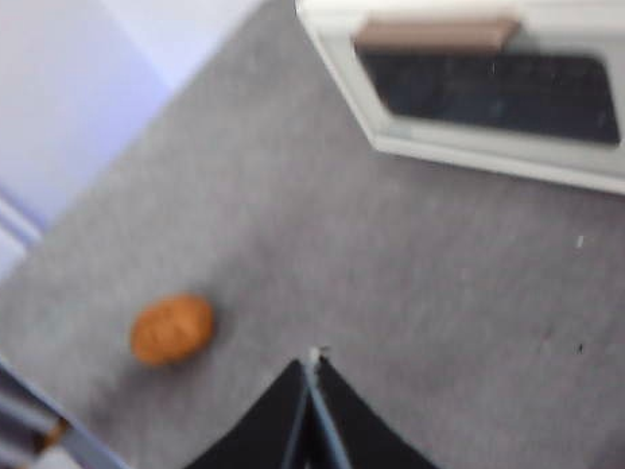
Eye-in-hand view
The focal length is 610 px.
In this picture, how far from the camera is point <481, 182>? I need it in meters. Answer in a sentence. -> The range from the camera to point <481, 182> is 0.574 m.
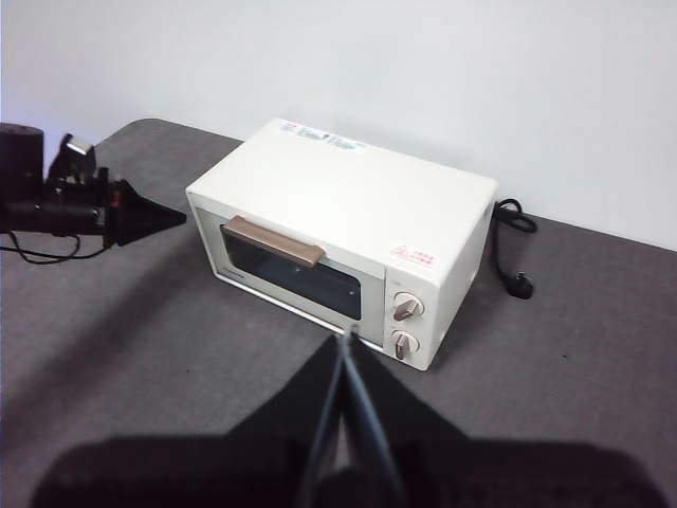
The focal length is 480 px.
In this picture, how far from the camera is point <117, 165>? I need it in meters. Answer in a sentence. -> The range from the camera to point <117, 165> is 1.030 m.
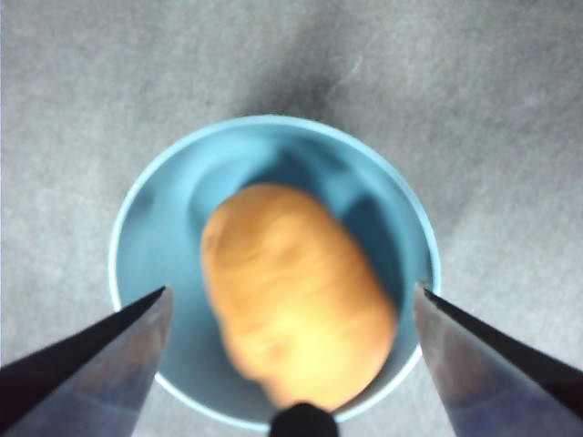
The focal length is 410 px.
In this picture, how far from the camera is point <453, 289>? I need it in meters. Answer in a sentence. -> The range from the camera to point <453, 289> is 0.209 m.
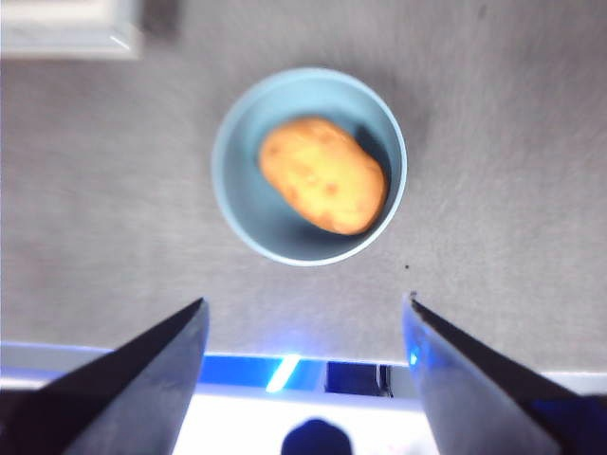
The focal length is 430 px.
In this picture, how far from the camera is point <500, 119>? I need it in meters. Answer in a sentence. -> The range from the camera to point <500, 119> is 0.299 m.
